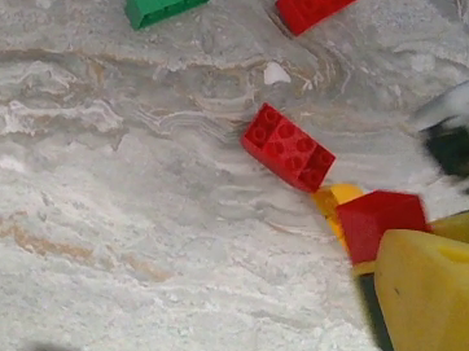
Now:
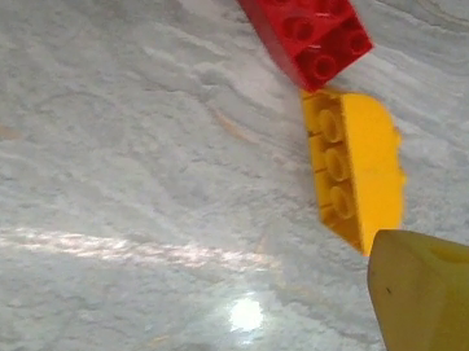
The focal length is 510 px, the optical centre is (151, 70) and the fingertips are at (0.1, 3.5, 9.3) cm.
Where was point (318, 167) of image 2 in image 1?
[339, 234]
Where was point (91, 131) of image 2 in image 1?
[209, 258]
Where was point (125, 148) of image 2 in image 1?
[231, 261]
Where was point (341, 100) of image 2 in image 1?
[332, 191]
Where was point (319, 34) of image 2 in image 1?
[305, 161]
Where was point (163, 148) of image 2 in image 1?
[251, 254]
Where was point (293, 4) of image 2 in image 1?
[286, 152]
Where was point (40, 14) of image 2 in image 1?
[162, 203]
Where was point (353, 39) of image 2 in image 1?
[322, 157]
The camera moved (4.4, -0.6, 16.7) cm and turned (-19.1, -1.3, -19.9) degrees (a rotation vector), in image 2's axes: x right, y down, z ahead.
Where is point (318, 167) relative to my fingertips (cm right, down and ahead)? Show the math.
Same point in image 1: (339, 234)
Lens distortion: small
Corrected for the turn = (339, 234) rotated by (19.1, 1.3, 19.9) degrees = (304, 115)
Disparity in y = 115 - 167 = -52 px
Pixels from centre = 115 - 70 = 45 px
Depth = (focal length · move down - pixels from centre · move ahead) / disparity = (510 · (-0.6) - 45 · 16.7) / (-52) = (-306 - 751.5) / (-52) = -1057.5 / (-52) = 20.3 cm
Right of the camera = (x - centre x) · depth / focal length = (318 - 151) · 20.3 / 510 = 6.6 cm
Down from the camera = (y - centre y) · depth / focal length = (167 - 70) · 20.3 / 510 = 3.9 cm
From the fingertips = (right, down, depth) - fingertips = (6.6, 3.9, 20.3) - (0.1, 3.5, 9.3) = (6.5, 0.4, 11.0) cm
Is that point where the fingertips would close? no
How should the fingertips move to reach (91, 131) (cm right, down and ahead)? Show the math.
Same point in image 1: (209, 258)
Lens distortion: small
Corrected for the turn = (209, 258) rotated by (19.1, 1.3, 19.9) degrees = (181, 93)
Disparity in x = 181 - 91 = 90 px
Pixels from centre = 181 - 151 = 30 px
Depth = (focal length · move right - pixels from centre · move ahead) / disparity = (510 · 4.4 - 30 · 16.7) / 90 = (2244 - 501) / 90 = 1743 / 90 = 19.4 cm
Right of the camera = (x - centre x) · depth / focal length = (91 - 151) · 19.4 / 510 = -2.3 cm
Down from the camera = (y - centre y) · depth / focal length = (131 - 70) · 19.4 / 510 = 2.3 cm
From the fingertips = (right, down, depth) - fingertips = (-2.3, 2.3, 19.4) - (0.1, 3.5, 9.3) = (-2.4, -1.2, 10.1) cm
Is that point where the fingertips would close? no
